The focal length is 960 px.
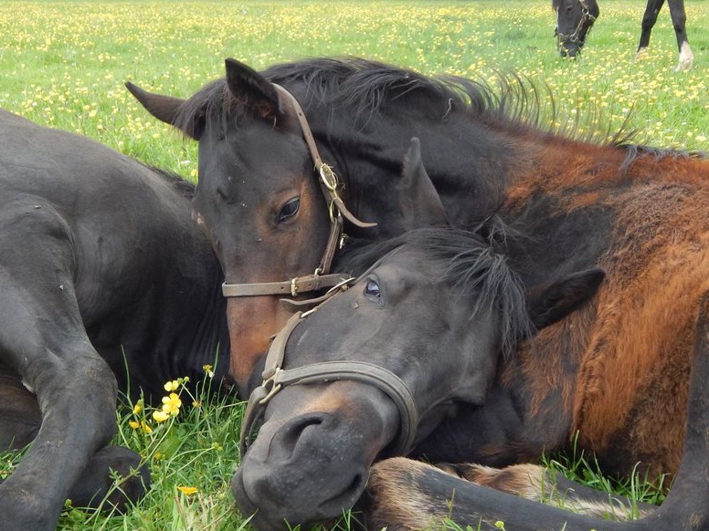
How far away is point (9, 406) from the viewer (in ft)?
11.7

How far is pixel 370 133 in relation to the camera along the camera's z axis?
397 cm

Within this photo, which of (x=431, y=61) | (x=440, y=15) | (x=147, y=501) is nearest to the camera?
(x=147, y=501)

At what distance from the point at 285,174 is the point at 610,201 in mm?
1265

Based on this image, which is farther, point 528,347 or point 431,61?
point 431,61

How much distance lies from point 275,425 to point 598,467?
1.32 metres

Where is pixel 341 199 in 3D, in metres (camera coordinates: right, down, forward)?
(-0.05, -0.26, 3.81)

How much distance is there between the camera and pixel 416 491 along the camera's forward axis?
9.88 ft

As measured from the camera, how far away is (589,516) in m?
2.99

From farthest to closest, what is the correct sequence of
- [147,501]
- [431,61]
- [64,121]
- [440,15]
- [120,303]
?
[440,15] → [431,61] → [64,121] → [120,303] → [147,501]

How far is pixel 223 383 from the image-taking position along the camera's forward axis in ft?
13.6

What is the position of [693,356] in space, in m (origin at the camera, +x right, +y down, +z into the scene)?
(1.08, 0.29, 3.09)

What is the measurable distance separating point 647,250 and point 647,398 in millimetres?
556

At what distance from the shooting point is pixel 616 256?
3570 millimetres

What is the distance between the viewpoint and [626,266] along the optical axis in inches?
139

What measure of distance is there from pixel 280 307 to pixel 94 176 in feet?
3.45

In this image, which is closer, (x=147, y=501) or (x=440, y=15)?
(x=147, y=501)

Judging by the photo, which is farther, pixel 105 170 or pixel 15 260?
pixel 105 170

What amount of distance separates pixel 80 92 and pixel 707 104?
6.24m

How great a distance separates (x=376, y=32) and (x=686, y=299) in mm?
17220

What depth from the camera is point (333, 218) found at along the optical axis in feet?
12.3

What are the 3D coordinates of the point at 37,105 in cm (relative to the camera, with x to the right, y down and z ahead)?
(-307, -155, 918)

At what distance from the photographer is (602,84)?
406 inches
